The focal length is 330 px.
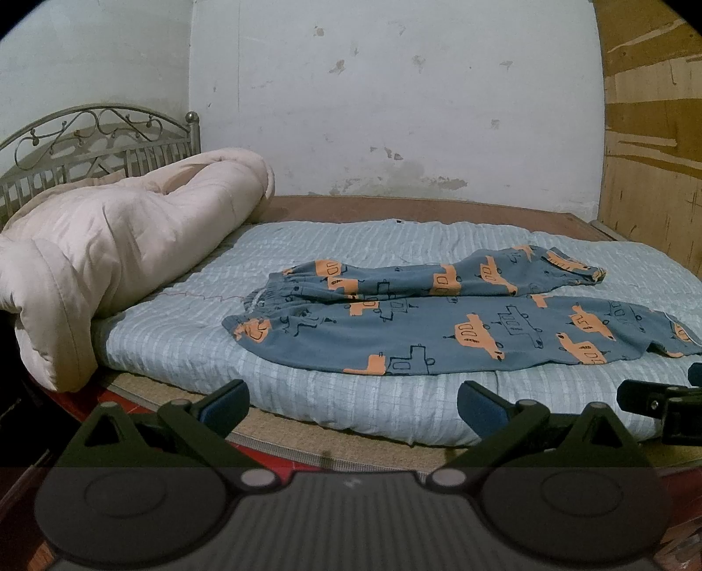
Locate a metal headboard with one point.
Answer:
(88, 140)

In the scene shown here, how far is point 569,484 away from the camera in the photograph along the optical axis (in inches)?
1.83

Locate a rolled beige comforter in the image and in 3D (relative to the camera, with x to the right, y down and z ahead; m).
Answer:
[109,263], at (-0.337, -0.055, 0.352)

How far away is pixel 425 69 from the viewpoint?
121.4 centimetres

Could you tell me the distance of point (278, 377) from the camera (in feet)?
0.913

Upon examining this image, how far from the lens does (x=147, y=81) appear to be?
115.2cm

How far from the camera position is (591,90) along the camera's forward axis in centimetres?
99.7

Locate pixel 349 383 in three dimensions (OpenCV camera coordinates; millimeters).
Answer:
(-4, 67, 267)

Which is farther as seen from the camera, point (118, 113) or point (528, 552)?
point (118, 113)

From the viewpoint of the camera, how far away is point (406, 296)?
0.407 metres

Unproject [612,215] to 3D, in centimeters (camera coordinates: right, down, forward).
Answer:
(120.2, -40.9, 111.3)

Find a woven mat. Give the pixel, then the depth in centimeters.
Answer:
(306, 444), 27.5 centimeters

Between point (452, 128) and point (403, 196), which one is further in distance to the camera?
point (403, 196)

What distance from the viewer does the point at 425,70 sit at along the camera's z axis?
1.215 metres

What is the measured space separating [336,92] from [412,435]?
1.609m

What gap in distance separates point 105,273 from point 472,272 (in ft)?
1.674

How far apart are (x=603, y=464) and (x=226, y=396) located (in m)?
0.123

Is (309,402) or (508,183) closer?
(309,402)

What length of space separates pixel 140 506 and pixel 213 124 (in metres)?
2.042

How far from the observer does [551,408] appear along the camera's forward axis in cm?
23.0

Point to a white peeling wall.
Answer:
(395, 96)
